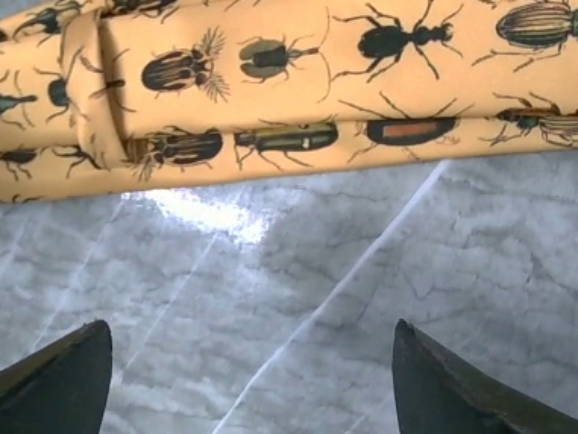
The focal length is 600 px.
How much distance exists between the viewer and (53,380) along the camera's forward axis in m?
0.11

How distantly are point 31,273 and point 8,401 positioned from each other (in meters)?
0.14

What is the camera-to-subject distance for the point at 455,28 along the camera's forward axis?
0.15 m

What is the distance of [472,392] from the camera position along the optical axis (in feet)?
0.32

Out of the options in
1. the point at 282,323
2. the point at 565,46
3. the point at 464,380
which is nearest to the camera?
the point at 464,380

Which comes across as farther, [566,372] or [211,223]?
[211,223]

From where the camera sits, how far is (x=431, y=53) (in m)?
0.15

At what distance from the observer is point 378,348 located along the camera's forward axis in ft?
0.59

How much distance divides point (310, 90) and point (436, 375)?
0.09 m

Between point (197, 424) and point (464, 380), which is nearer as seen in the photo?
point (464, 380)

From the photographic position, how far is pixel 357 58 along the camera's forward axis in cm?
15.5

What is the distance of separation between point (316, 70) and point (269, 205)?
0.04 meters

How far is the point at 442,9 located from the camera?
14.7 cm

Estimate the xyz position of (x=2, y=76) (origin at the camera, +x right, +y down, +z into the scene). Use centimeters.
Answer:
(-9.3, -4.6, 19.4)

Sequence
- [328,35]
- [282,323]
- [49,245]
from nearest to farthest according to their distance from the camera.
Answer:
[328,35], [282,323], [49,245]

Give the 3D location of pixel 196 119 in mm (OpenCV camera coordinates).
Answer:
(-27, -28, 174)

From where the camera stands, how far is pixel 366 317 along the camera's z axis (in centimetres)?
17.9

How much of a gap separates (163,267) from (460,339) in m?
0.10

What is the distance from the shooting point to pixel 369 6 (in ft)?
0.51

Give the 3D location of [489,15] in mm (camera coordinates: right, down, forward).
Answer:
(46, -46, 143)

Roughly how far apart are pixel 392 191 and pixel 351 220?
0.01 metres

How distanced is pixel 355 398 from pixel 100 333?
0.281 feet

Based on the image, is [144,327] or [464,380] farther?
[144,327]
